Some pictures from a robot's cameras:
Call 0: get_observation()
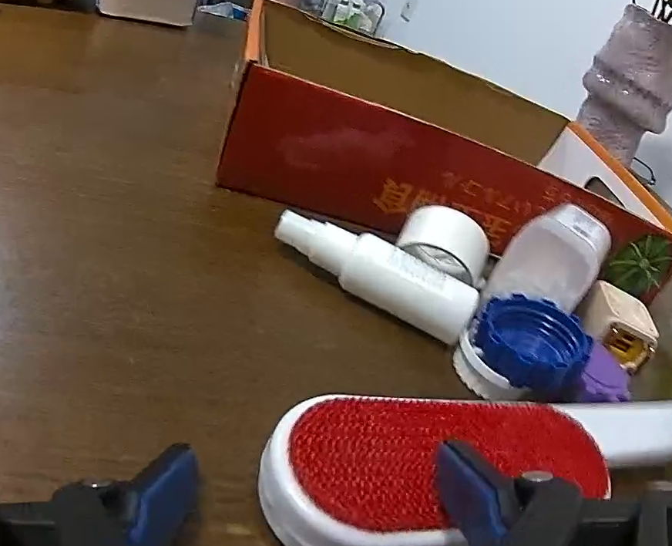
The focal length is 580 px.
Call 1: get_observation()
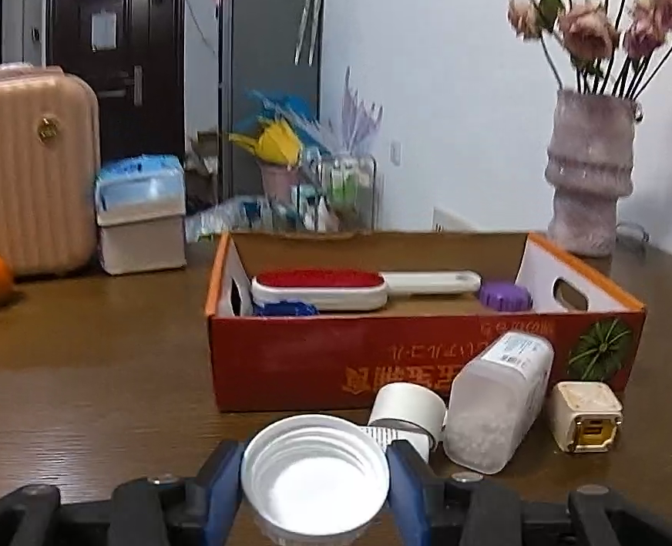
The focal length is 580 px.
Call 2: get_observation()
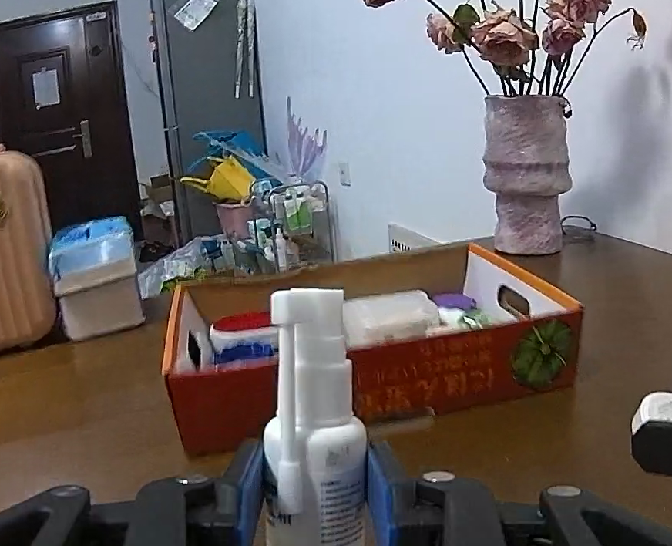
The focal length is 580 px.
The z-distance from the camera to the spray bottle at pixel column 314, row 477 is 13 centimeters.
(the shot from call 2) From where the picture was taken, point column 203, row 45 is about 300 centimeters away.
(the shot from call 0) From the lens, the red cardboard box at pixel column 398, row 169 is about 30 centimeters away.
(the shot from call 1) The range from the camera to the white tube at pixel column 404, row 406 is 32 centimeters.
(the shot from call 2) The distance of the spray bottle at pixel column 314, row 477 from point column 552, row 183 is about 76 centimeters.
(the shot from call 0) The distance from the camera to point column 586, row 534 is 9 centimeters.
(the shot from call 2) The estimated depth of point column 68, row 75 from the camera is 428 centimeters.
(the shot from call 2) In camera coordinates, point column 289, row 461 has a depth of 13 centimeters.
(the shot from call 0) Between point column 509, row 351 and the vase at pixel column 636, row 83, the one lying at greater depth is the vase at pixel column 636, row 83.
